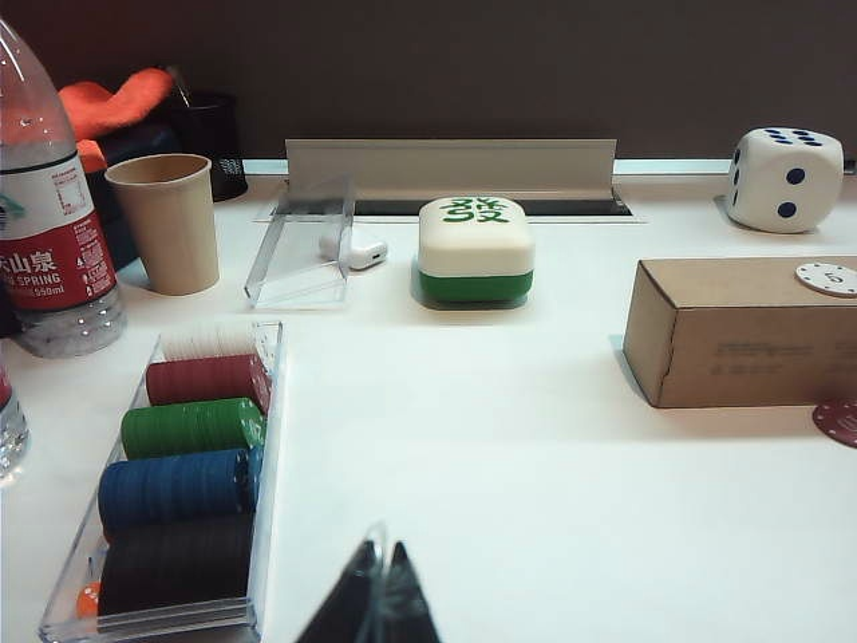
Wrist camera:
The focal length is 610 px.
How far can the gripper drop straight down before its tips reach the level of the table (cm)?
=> 14.7
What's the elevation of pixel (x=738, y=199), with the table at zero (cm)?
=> 2.3
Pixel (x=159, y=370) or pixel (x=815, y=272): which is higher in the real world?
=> pixel (x=815, y=272)
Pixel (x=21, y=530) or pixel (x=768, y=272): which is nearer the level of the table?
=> pixel (x=21, y=530)
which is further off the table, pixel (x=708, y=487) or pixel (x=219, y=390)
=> pixel (x=219, y=390)
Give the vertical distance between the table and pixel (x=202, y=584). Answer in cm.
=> 3.1
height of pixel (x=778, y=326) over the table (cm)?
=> 5.3
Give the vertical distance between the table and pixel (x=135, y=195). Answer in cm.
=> 8.4
